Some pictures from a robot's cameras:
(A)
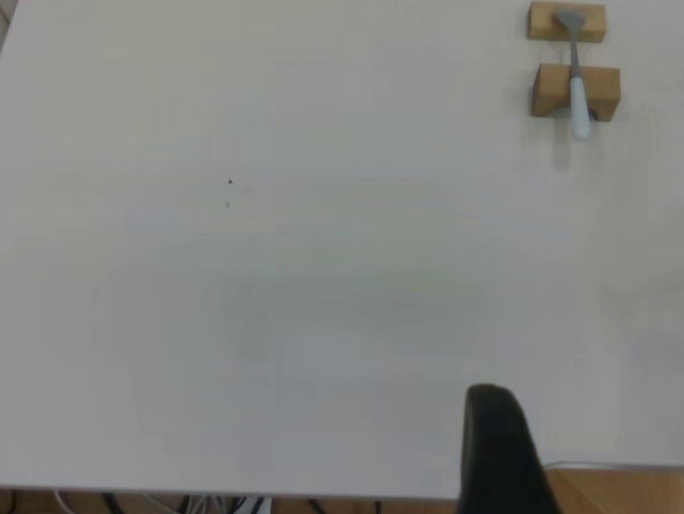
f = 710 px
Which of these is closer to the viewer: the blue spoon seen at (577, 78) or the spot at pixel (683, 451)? the spot at pixel (683, 451)
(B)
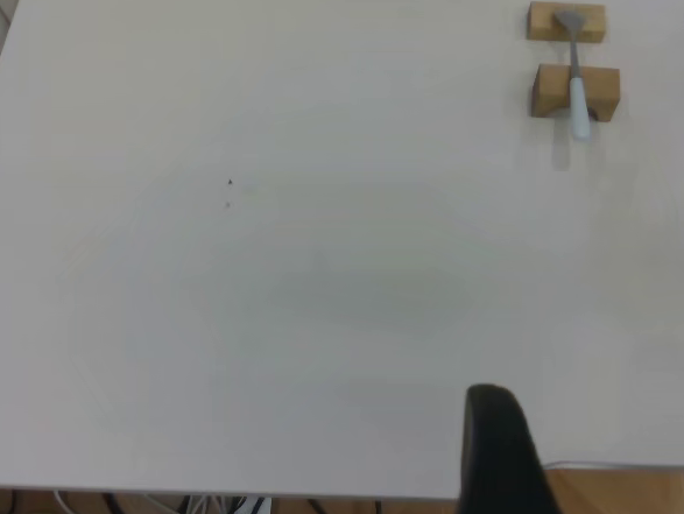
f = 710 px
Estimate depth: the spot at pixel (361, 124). 22.9 inches
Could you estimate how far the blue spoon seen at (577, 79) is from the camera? 21.2 inches
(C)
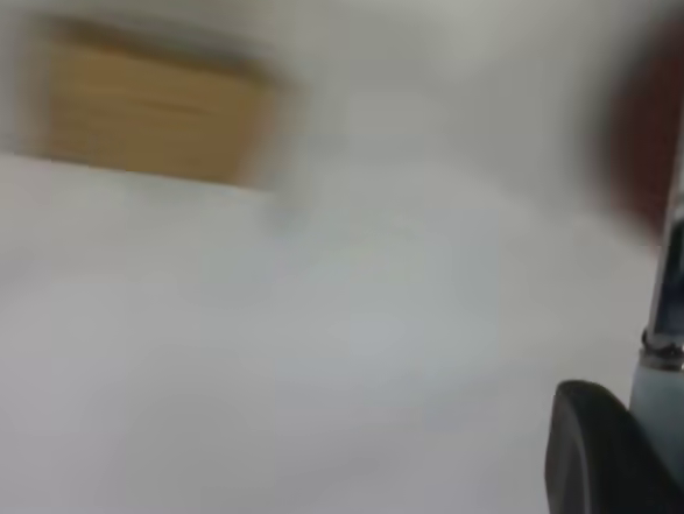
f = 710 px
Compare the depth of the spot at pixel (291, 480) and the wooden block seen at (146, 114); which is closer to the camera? the wooden block seen at (146, 114)
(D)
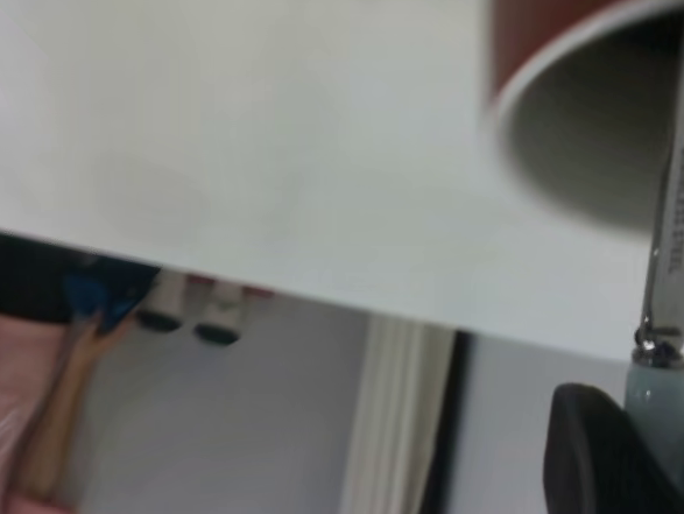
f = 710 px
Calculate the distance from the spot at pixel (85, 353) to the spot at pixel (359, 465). 23.8 inches
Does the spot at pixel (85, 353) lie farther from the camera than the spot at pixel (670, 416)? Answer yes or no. yes
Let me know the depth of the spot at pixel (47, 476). 57.9 inches
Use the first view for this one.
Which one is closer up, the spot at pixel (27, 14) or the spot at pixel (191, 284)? the spot at pixel (191, 284)
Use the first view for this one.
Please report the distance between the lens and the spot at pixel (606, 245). 20.4 inches
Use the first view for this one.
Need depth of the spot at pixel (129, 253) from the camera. 21.2 inches
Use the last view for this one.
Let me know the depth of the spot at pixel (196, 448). 59.2 inches
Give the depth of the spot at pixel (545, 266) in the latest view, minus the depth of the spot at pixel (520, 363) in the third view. 5.2 inches
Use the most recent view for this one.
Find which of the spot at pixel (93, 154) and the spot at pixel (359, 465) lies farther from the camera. the spot at pixel (359, 465)
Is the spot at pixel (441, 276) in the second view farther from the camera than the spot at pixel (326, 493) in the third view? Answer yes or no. yes
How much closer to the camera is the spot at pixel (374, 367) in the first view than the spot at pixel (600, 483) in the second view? 32.3 inches
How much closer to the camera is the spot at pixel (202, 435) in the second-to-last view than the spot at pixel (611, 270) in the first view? 9.4 inches
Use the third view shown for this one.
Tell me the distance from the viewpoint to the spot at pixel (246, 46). 8.0 inches
